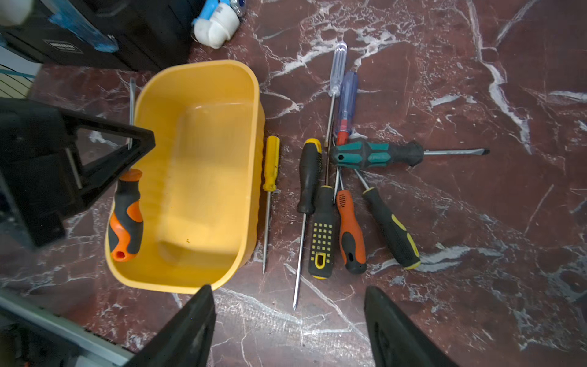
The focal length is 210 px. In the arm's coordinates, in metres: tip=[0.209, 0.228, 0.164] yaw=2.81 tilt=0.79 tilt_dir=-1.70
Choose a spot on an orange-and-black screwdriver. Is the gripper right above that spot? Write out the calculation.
Orange-and-black screwdriver: at (125, 216)
Where the gripper would land: (313, 271)
Offset right in the image ~ -0.158 m
Offset up in the image ~ 0.046 m
Image right, in the arm's axes = (cos(yaw), sin(yaw)) = (cos(2.81), sin(2.81)) = (-0.946, 0.326)
Image up, in the arm's axes = (-sin(yaw), cos(yaw)) = (-0.326, -0.946)
Move = offset right * image right + offset up * image up = -0.158 * (-0.946, 0.326) + 0.046 * (-0.326, -0.946) = (0.134, -0.095) m
New position = tip + move = (0.209, 0.228) + (0.134, -0.095) = (0.343, 0.133) m
Distance to move = sqrt(0.134**2 + (-0.095)**2) = 0.164 m
Lined up (within 0.02 m)? 0.164 >= 0.02, so no
